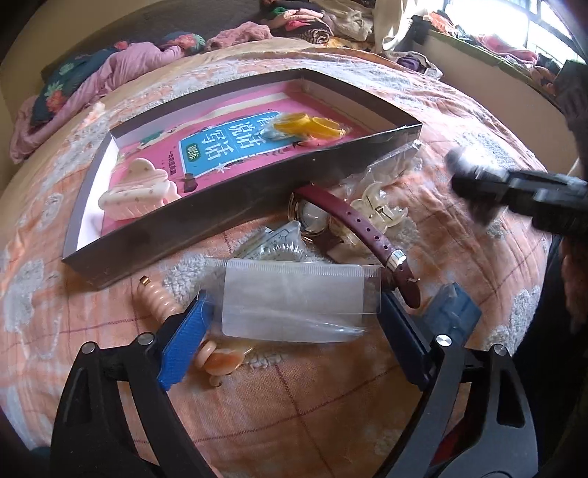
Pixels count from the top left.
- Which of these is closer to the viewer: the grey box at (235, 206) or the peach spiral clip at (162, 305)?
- The peach spiral clip.
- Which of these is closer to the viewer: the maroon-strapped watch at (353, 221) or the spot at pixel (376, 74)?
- The maroon-strapped watch at (353, 221).
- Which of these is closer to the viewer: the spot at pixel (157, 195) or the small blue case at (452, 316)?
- The small blue case at (452, 316).
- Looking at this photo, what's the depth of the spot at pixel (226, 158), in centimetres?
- Approximately 18.7 cm.
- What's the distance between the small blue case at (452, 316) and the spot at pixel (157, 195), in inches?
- Approximately 7.5 in.
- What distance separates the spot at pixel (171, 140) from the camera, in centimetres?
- Approximately 22.2 cm.
